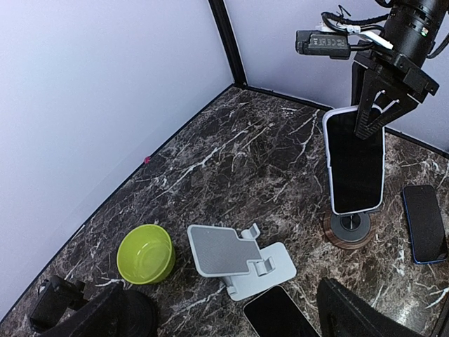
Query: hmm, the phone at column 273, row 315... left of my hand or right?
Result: Right, judging by the image.
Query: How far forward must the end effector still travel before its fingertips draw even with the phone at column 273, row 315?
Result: It's 12.6 centimeters.
